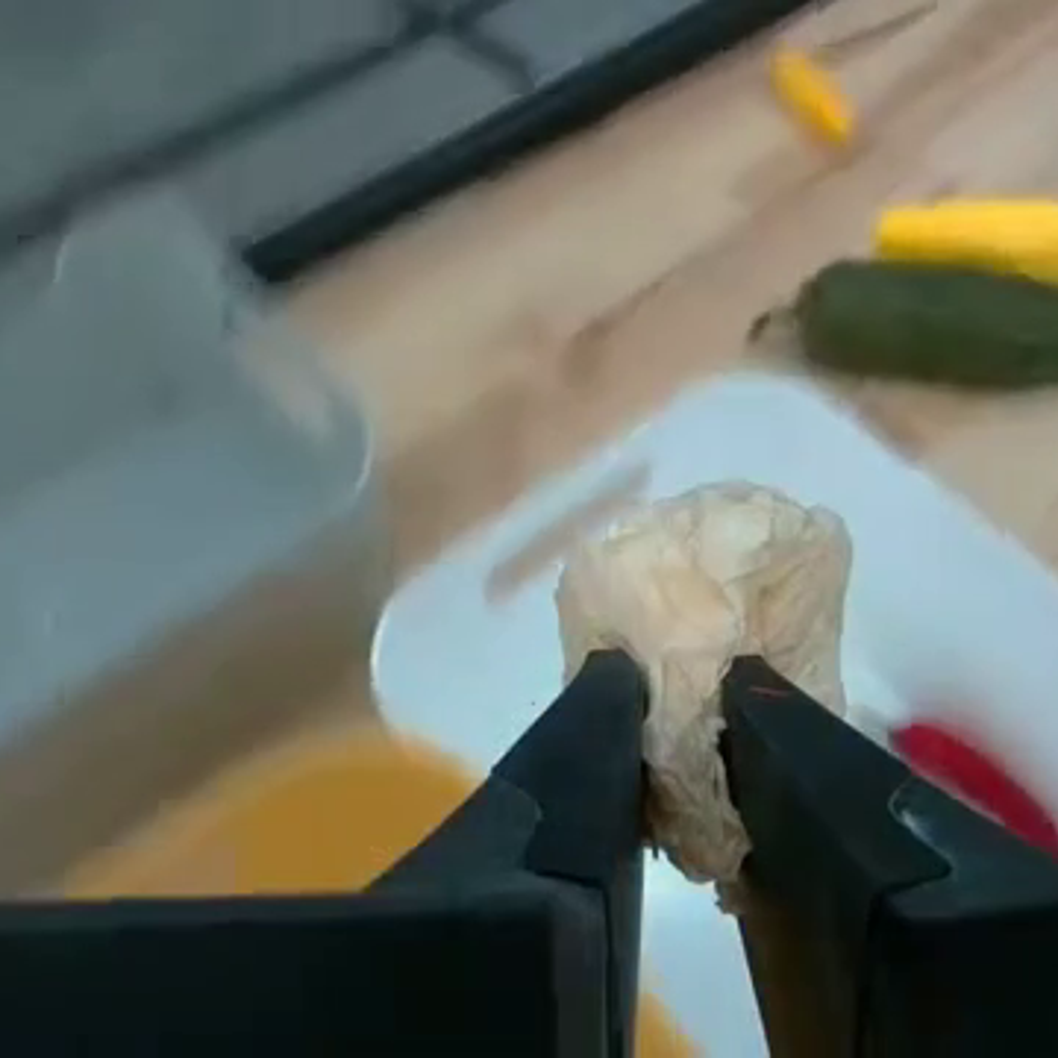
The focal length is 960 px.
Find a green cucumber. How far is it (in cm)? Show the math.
Pixel: (944, 324)
Endpoints: (946, 384), (961, 268)
Size in the image = √((961 - 946)² + (384 - 268)²) = 117 px
Physical size ≈ 4.4 cm
Depth = focal length × physical size / size in the image = 960 × 4.4 / 117 = 36.1 cm
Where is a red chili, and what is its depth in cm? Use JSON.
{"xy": [965, 765], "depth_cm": 27.2}
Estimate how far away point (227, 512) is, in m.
0.321
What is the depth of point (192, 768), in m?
0.267
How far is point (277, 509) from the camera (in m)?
0.322
